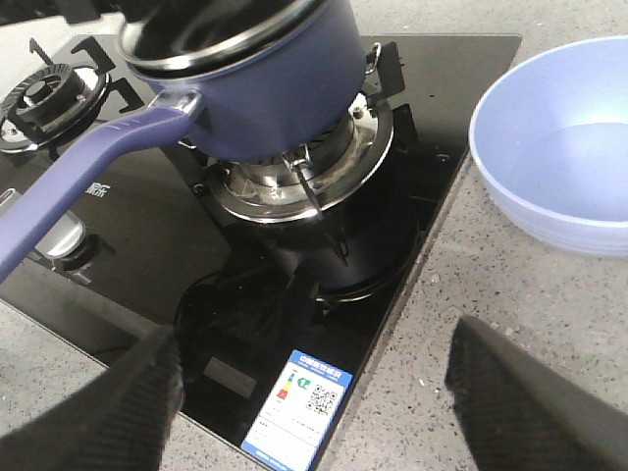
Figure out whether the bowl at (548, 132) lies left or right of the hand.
Right.
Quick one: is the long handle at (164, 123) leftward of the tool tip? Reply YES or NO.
YES.
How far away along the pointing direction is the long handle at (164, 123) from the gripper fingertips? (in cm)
19.6 centimeters.
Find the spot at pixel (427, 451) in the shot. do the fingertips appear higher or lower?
Higher.
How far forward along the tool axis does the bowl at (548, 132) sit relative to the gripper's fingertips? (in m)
0.242 meters.
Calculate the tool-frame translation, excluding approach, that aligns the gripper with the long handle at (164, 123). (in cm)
Left: 9.0 centimeters, up: 2.7 centimeters.
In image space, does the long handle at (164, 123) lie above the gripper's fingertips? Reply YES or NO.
YES.
